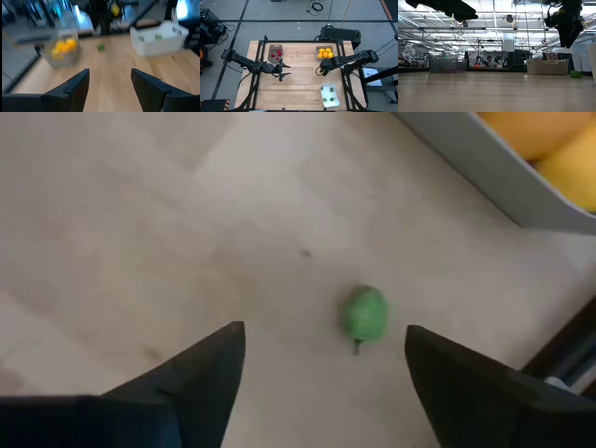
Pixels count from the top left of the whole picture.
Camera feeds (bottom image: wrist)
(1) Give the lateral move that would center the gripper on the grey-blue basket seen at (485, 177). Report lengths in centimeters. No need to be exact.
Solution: Looks like 11cm right.
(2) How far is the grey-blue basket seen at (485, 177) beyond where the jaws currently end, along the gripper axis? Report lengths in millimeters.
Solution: The grey-blue basket seen at (485, 177): 114mm.
